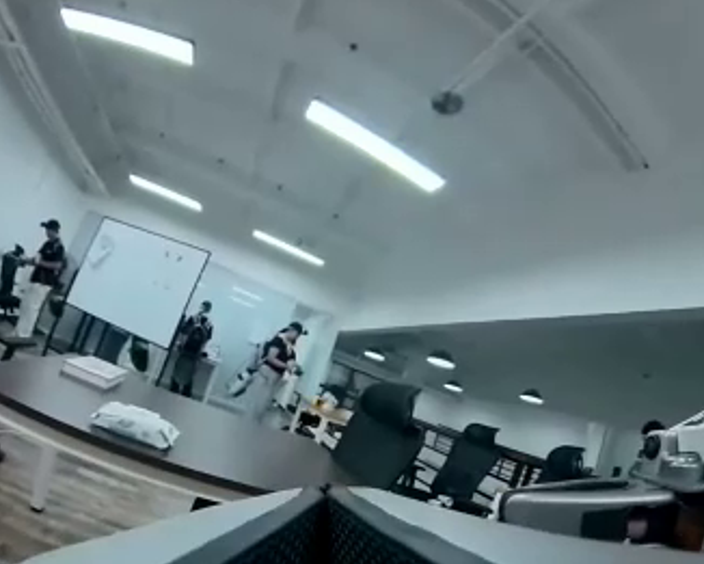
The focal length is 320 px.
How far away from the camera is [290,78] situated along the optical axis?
311.0cm

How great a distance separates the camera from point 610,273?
2.221 metres

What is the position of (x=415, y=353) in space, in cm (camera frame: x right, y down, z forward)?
(116.3, 126.7, 577.3)

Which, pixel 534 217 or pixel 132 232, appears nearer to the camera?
pixel 132 232

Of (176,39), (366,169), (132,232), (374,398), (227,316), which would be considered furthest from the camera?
(227,316)

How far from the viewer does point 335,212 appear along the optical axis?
5457 millimetres

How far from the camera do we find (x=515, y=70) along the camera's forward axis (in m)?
2.268

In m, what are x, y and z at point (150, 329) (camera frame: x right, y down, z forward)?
(-1.646, 0.358, 2.345)

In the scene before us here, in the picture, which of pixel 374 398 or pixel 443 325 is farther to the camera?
pixel 443 325

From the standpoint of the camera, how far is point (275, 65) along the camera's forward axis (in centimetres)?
298.1

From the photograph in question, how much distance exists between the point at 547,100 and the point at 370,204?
2842 millimetres

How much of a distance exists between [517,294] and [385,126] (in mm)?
2145

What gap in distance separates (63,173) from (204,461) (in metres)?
5.976

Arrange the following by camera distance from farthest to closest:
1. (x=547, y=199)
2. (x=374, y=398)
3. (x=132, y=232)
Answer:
(x=547, y=199) → (x=132, y=232) → (x=374, y=398)

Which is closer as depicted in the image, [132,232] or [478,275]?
[132,232]

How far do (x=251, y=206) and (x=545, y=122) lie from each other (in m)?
4.675

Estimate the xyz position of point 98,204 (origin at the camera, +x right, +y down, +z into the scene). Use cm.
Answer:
(-453.9, -156.4, 492.2)

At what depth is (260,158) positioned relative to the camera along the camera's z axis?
4626 millimetres

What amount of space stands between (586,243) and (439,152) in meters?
1.710

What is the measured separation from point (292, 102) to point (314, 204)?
2.086 metres

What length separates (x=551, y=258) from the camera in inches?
109.91

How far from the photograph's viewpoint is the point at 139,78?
3.457m

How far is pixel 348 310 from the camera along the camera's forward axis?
5.710m
